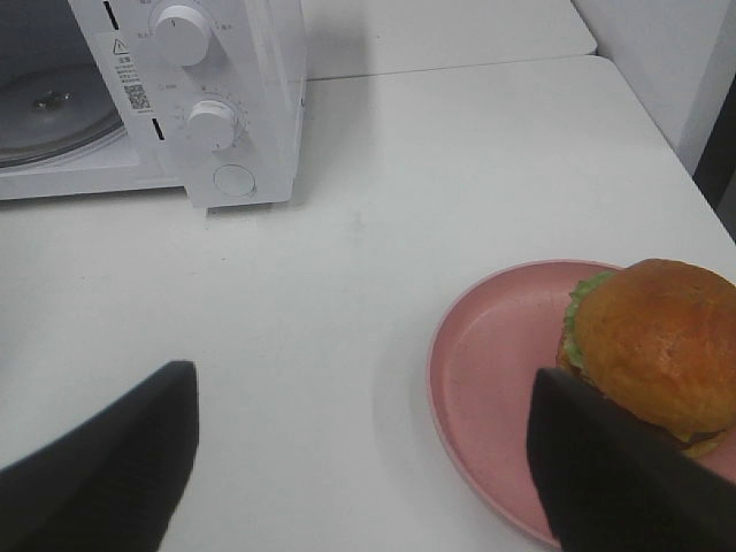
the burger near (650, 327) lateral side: right
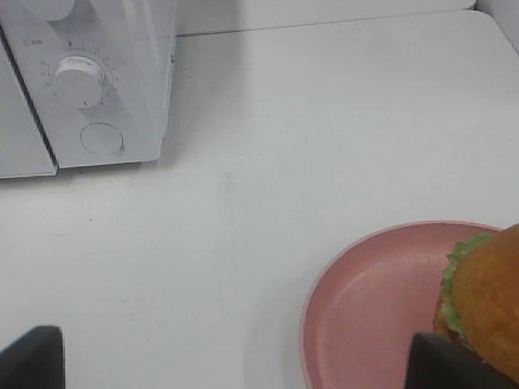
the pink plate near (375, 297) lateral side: right
